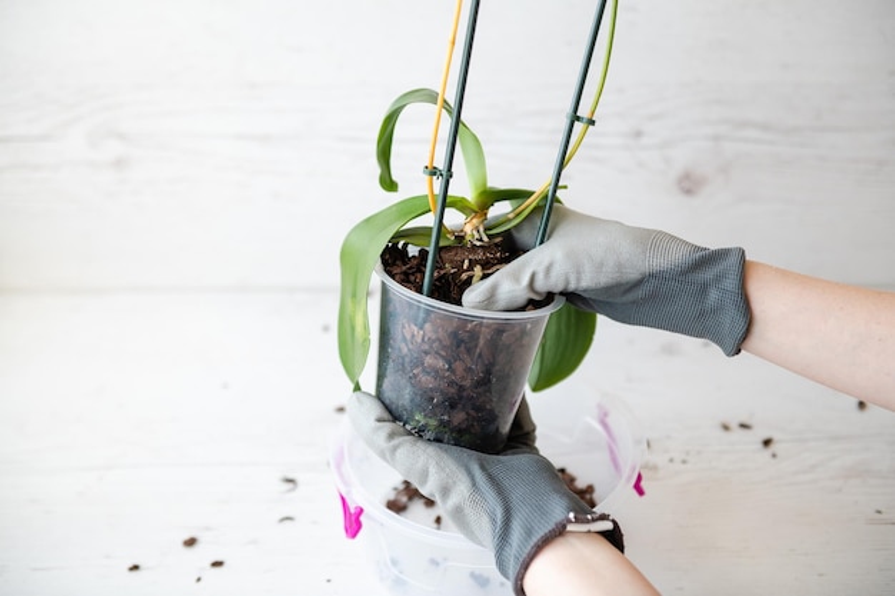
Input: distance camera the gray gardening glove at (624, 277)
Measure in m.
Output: Looks like 0.709 m.
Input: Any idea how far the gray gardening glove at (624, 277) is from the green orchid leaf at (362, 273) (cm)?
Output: ~17.2 cm
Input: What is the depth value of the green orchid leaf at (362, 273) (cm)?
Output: Approximately 68.7 cm.
